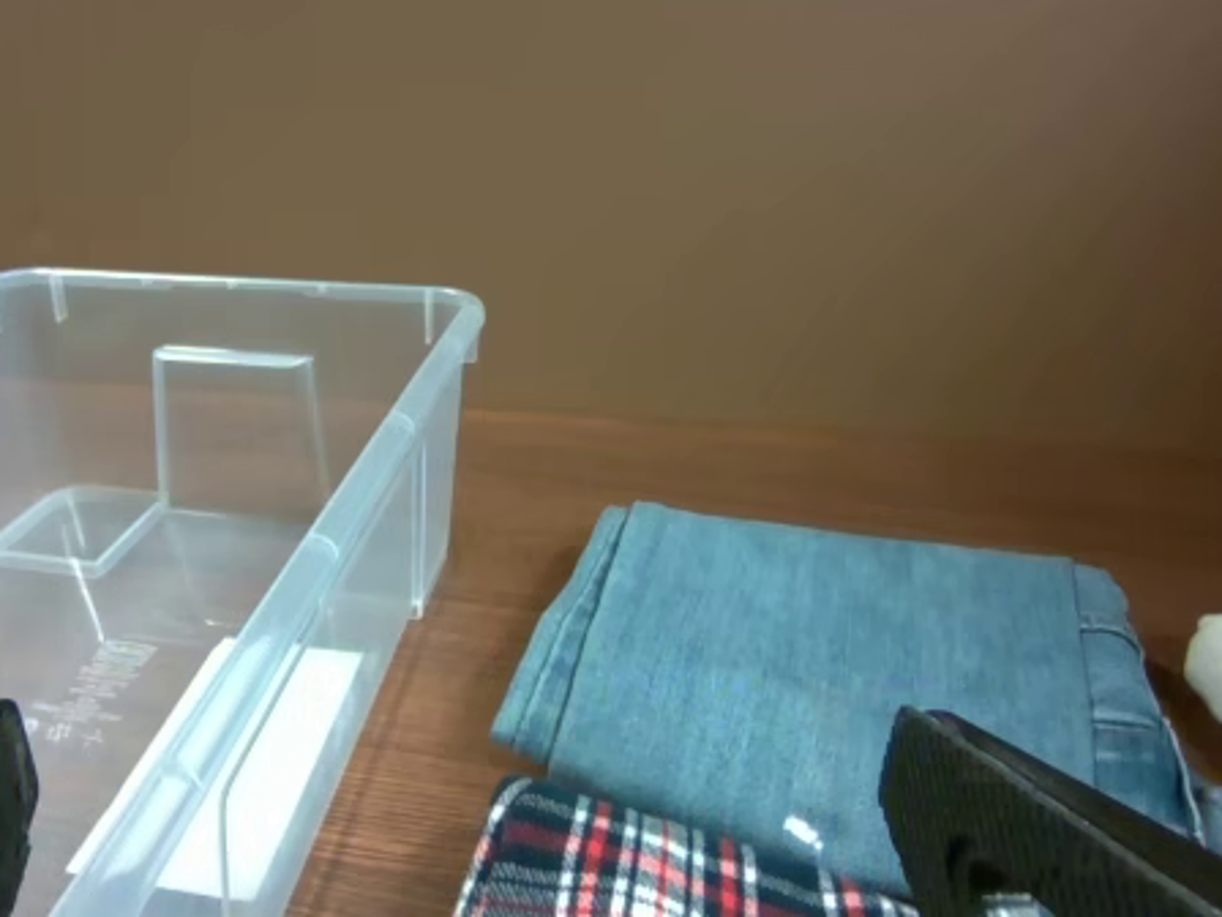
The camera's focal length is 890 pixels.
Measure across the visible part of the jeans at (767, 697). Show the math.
Real span ≈ 21.5 cm
Edge pixels: (522, 665), (1176, 751)
Span in the image = √((1176 - 522)² + (751 - 665)²) = 660 px
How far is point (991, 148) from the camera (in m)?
0.512
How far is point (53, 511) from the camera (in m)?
0.502
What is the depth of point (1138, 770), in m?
0.278
